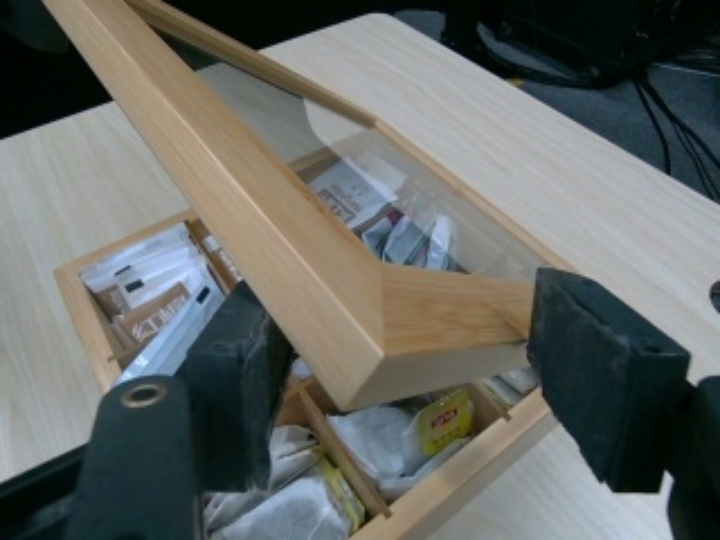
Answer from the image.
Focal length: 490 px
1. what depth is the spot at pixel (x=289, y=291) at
approx. 77 mm
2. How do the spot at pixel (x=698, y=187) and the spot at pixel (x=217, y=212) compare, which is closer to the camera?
the spot at pixel (x=217, y=212)
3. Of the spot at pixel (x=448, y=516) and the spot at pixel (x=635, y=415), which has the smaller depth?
the spot at pixel (x=635, y=415)
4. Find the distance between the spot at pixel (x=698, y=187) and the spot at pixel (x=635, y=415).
approx. 1597 mm
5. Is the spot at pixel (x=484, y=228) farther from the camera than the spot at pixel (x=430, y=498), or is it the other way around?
the spot at pixel (x=484, y=228)
